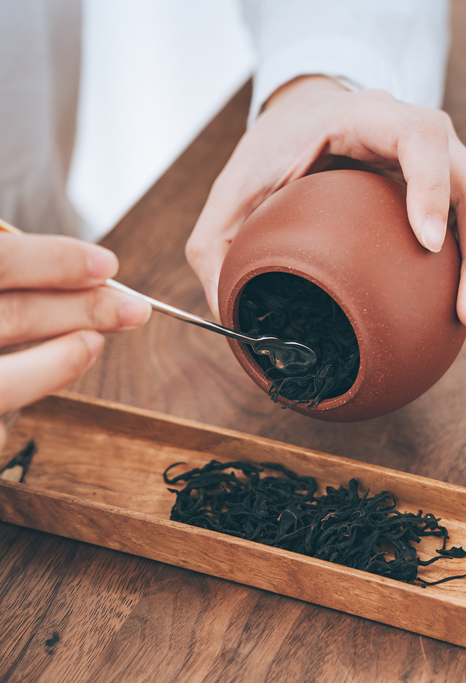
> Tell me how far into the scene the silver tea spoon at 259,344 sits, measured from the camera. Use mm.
302
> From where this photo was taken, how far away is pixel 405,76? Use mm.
436
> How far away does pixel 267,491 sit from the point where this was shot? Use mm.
314
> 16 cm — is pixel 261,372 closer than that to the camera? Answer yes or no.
No
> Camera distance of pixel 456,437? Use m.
0.339
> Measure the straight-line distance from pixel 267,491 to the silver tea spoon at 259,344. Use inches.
2.3
